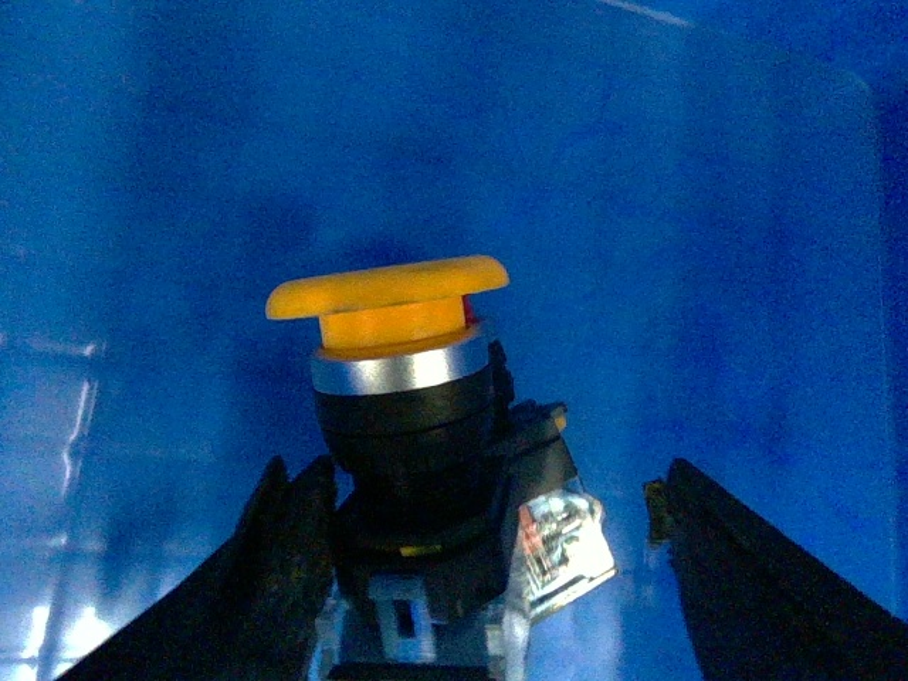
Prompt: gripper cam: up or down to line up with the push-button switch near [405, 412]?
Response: Up.

